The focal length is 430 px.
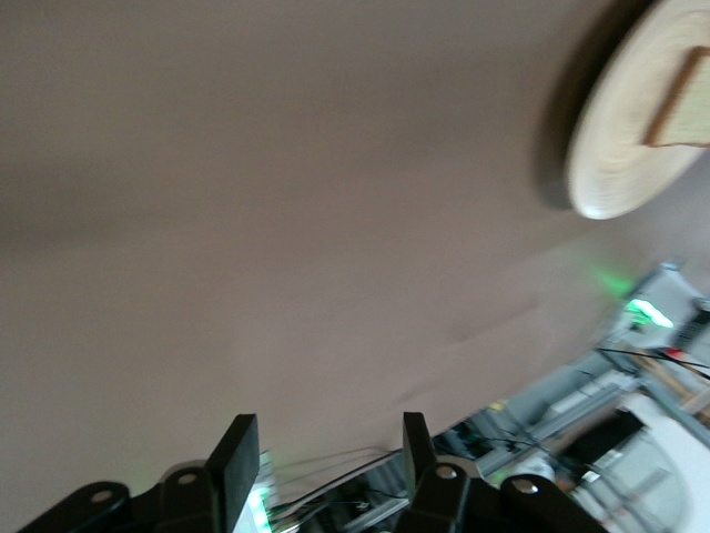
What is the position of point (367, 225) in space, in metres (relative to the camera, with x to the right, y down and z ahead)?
(0.009, -0.045, 0.428)

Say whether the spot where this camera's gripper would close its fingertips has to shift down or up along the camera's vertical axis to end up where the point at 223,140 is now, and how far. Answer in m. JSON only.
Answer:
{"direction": "up", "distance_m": 0.155}

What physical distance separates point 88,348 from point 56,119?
7.64 inches

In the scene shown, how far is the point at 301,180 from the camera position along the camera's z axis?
1.174 ft

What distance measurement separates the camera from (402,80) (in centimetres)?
34.6

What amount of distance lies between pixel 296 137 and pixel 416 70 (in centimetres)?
11.3

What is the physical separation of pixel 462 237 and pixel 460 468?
42.4 cm

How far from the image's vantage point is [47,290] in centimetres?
31.0

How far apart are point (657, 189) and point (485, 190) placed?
12.65 inches

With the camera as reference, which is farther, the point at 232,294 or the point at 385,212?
the point at 385,212

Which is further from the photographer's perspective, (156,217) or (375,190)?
(375,190)

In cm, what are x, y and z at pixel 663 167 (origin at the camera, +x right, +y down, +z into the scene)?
(43.3, -14.8, 60.4)

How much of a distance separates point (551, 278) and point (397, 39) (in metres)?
0.519

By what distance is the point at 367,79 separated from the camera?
0.331 m

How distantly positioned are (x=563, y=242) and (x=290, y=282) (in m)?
0.445

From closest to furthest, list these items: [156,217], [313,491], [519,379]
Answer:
[156,217], [313,491], [519,379]

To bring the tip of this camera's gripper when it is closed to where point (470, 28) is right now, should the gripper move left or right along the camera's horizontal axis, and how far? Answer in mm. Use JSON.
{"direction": "right", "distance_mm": 102}

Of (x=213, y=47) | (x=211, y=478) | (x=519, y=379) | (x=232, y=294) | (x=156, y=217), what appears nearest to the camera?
(x=211, y=478)

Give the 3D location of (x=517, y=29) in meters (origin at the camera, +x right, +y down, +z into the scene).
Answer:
(0.138, -0.209, 0.369)

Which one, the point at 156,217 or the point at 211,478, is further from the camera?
the point at 156,217

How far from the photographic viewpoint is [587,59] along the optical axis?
0.435 meters

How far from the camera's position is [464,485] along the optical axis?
0.108 m

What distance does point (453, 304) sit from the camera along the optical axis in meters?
0.605

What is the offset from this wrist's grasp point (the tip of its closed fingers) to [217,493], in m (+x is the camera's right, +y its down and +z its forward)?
(-0.029, -0.001, -0.046)

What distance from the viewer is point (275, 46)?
284 mm

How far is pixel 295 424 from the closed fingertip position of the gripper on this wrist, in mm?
471

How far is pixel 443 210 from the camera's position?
469 mm
